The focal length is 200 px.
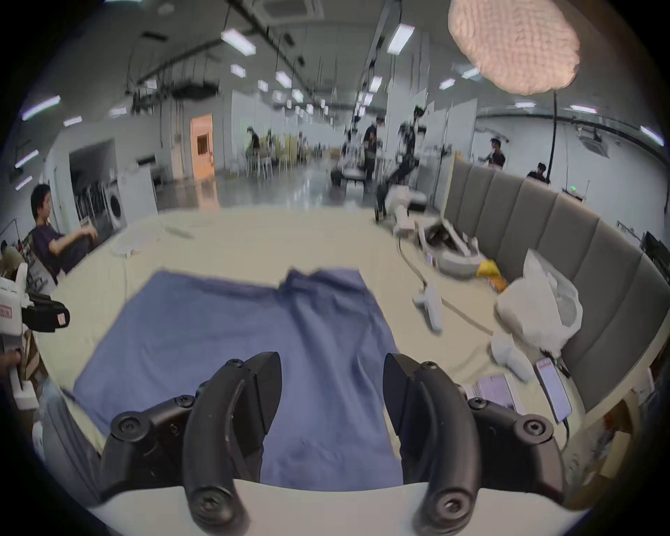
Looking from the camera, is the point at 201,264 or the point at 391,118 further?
the point at 391,118

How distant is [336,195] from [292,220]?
2.687 m

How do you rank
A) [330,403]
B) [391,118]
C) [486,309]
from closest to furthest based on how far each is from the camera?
1. [330,403]
2. [486,309]
3. [391,118]

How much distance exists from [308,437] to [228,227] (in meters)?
0.780

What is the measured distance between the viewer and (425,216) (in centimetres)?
100.1

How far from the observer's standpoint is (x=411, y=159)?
2.199 metres

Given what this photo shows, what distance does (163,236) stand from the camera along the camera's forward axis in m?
0.659

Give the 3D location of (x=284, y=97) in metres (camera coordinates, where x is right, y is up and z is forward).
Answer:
(-1.704, 5.698, 4.850)

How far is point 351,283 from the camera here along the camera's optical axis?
43.5 cm

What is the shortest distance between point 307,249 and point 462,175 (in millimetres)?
826

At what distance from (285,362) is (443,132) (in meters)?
3.725

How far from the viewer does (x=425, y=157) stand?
2054 millimetres

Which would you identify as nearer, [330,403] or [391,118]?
[330,403]

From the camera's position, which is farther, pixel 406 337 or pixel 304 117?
pixel 304 117

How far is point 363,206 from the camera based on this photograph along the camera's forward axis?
2.802m

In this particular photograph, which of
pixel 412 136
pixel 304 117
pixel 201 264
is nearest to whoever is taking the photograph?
pixel 201 264

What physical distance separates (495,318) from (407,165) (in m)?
2.444

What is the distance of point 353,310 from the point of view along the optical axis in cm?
39.4

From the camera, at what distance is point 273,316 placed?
1.248 ft

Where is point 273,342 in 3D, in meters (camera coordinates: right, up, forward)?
(-0.112, -0.133, 0.328)

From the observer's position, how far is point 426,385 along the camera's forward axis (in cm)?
6.7

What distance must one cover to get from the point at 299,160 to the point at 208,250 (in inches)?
262.46

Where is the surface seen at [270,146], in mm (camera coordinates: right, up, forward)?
(-2160, 4094, 5625)
